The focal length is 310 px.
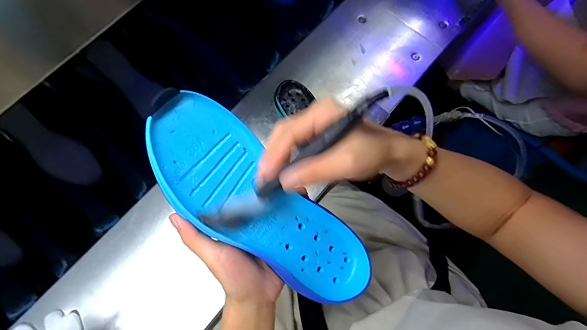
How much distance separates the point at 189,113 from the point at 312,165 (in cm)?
11.5

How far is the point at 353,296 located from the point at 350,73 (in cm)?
46.6

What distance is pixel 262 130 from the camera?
59.0 centimetres

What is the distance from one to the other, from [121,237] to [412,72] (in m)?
0.642

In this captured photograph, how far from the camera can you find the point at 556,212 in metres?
0.278

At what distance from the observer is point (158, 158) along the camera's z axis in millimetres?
246

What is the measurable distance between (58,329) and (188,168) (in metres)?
0.450

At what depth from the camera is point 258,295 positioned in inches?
10.86

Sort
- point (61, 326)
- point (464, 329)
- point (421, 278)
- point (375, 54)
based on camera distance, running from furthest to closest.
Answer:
point (375, 54), point (61, 326), point (421, 278), point (464, 329)

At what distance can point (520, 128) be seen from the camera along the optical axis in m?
0.835

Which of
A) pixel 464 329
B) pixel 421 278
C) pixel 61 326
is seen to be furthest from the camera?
pixel 61 326

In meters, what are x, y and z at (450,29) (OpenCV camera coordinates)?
(0.349, -0.301, 0.683)

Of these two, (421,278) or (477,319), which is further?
(421,278)

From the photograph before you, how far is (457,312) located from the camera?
0.870 feet

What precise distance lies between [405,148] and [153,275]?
468 mm

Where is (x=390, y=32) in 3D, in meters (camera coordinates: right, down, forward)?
(0.210, -0.288, 0.668)

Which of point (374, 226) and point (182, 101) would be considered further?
point (374, 226)

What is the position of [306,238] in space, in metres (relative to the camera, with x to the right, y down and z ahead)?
(0.013, 0.073, 0.303)

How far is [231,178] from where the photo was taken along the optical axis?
281 millimetres

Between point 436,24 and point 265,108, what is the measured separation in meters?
0.427

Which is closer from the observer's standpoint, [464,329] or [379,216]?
[464,329]

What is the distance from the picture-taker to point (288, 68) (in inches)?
24.93

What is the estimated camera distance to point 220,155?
0.913 feet
